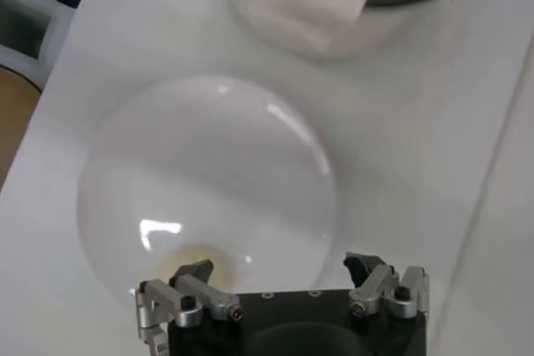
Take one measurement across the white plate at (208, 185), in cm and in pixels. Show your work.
Actual size ≈ 31.6 cm
Edges: (78, 202), (331, 173)
Size in pixels = sqrt((331 - 78)^2 + (202 - 173)^2) = 255 px
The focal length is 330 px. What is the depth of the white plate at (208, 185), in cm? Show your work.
Depth = focal length * actual size / size in pixels = 330 * 31.6 / 255 = 40.9 cm
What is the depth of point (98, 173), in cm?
38.6
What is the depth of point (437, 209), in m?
0.47
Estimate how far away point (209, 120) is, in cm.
40.7
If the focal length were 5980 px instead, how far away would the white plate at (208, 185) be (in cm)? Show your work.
Depth = focal length * actual size / size in pixels = 5980 * 31.6 / 255 = 741.1 cm
